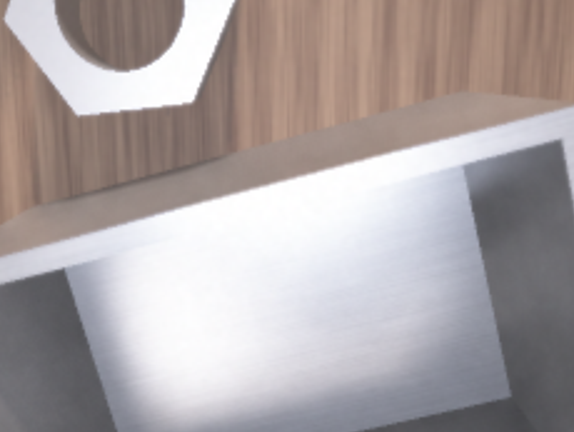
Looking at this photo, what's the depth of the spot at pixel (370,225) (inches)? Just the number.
7
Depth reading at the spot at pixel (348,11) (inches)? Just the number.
6
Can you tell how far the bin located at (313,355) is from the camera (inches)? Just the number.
7
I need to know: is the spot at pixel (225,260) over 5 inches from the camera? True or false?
True.
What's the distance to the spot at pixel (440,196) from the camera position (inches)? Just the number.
7
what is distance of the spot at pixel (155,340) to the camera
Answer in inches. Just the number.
7
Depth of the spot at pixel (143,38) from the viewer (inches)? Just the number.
6
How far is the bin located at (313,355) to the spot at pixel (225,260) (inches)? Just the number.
1
